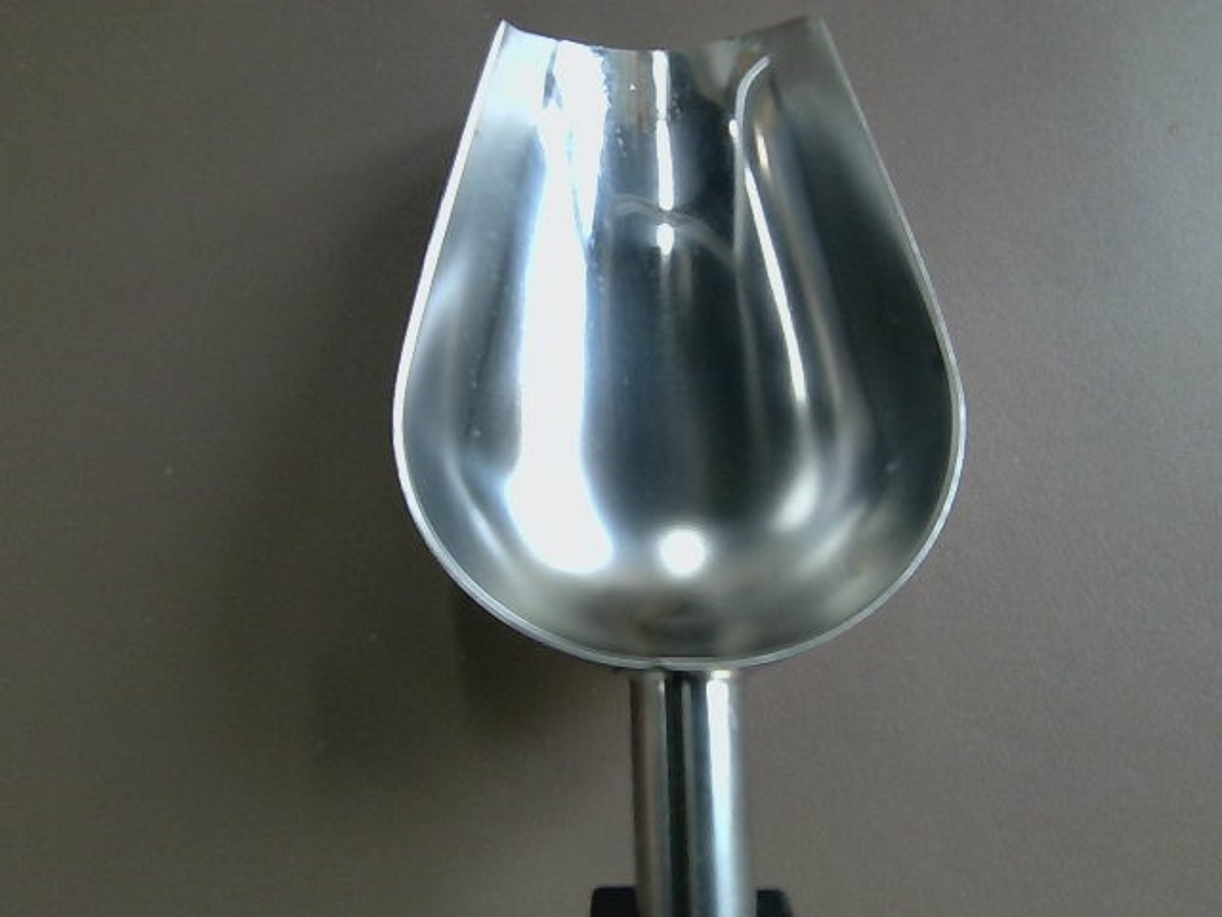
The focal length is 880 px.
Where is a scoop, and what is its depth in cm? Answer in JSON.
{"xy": [766, 381], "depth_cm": 15.6}
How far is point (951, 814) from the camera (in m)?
0.18
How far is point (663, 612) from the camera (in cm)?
13.9
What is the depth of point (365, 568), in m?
0.19
